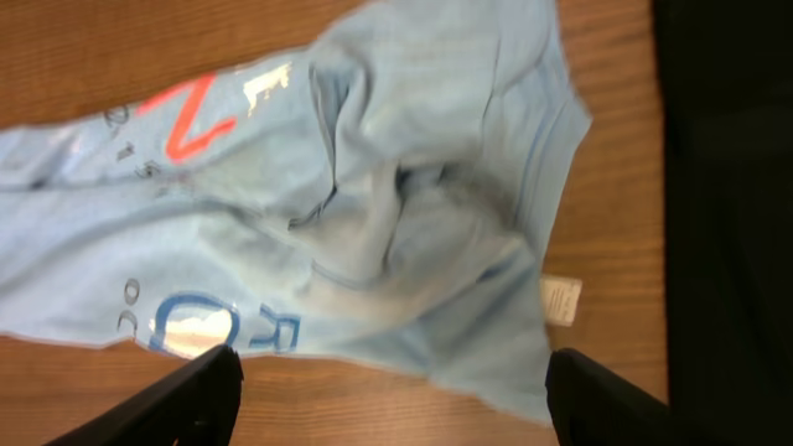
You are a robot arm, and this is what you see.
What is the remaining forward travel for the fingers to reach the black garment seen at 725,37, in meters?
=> About 0.139 m along the axis.
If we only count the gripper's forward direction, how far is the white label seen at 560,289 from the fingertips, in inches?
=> Around 4.9 in forward.
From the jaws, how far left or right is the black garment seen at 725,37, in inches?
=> Estimate: 6.2 in right.
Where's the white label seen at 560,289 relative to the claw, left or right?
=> Right, I think.
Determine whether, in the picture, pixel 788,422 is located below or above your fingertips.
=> In the picture, pixel 788,422 is below the fingertips.
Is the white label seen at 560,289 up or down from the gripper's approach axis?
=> Shift down.
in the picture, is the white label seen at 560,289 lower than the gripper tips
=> No.
